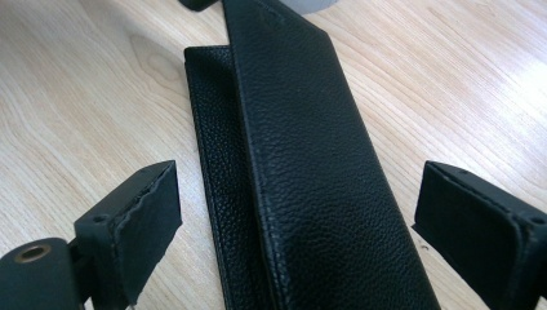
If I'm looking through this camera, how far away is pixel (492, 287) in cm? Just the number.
6.7

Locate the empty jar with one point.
Not in the image.

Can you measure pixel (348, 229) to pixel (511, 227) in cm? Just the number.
5.8

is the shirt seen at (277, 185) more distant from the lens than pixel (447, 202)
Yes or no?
Not in the image.

